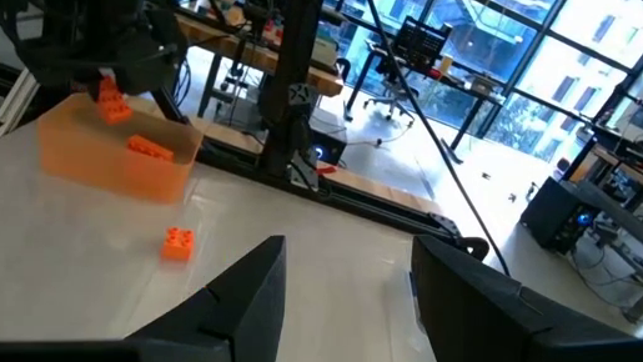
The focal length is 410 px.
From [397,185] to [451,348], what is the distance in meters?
2.941

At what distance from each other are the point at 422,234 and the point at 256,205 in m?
0.308

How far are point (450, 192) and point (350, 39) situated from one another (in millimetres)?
1840

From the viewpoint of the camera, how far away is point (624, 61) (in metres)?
4.276

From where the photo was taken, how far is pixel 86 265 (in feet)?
1.333

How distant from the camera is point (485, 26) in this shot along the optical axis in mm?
4204

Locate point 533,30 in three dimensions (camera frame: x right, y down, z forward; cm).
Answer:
(220.3, -155.9, 420.0)

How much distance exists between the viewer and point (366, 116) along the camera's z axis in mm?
4321

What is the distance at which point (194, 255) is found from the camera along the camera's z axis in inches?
18.85

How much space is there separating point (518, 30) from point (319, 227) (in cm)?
442.7

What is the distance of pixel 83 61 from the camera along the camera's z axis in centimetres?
41.2

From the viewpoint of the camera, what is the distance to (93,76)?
1.486ft

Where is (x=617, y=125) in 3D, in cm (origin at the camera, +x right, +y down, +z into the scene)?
(264.3, -49.5, 359.7)

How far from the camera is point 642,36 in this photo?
13.714 ft

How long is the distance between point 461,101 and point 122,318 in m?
4.375

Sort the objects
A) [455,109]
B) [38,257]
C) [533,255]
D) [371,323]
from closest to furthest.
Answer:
[38,257] → [371,323] → [533,255] → [455,109]

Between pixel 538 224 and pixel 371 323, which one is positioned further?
pixel 538 224

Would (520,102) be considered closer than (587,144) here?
No

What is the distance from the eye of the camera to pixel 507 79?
14.412 feet

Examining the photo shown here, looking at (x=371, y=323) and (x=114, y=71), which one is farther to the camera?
(x=371, y=323)

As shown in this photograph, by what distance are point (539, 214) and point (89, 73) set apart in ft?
11.349

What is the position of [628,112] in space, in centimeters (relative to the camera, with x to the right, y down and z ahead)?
(270.3, -59.7, 354.4)

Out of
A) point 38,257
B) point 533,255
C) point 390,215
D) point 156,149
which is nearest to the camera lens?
point 38,257
